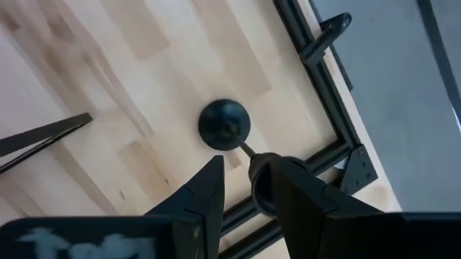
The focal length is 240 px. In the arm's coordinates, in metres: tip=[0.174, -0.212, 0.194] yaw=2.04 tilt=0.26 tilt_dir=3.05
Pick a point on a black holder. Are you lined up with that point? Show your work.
Black holder: pixel (225, 124)
Going straight down, the gripper lands at: (213, 122)
Error right in the picture ≈ 0.015 m
Error up in the picture ≈ -0.002 m
Picture right, in the arm's axes = (cos(yaw), sin(yaw)) = (cos(2.04), sin(2.04)) = (-0.452, 0.892)
Picture up, in the arm's axes = (-sin(yaw), cos(yaw)) = (-0.892, -0.452)
Move = error right × picture right + error up × picture up = 0.015 × (-0.452, 0.892) + (-0.002) × (-0.892, -0.452) = (-0.005, 0.014) m
Target = tip + move = (0.174, -0.212) + (-0.005, 0.014) = (0.169, -0.198) m
Distance to move = √((-0.005)² + 0.014²) = 0.015 m
Lined up (within 0.02 m)? 0.015 < 0.02, so yes
